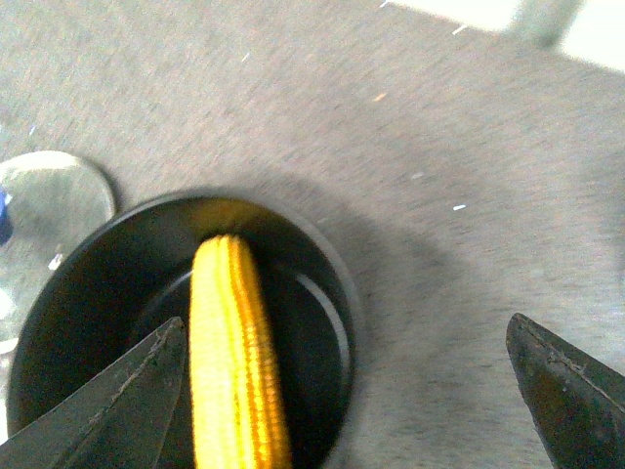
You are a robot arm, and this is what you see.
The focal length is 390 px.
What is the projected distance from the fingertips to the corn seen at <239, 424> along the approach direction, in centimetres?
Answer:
4.5 cm more.
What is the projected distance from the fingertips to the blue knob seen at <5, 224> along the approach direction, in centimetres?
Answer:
17.3 cm more.
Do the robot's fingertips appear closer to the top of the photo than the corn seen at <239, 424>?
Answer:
Yes.
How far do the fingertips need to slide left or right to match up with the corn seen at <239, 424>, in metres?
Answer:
Close to 0.045 m left.
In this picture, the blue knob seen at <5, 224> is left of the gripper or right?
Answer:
Left!
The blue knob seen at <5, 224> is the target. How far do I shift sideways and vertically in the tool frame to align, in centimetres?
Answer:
It's 23.4 cm left and 6.2 cm down in the gripper's frame.
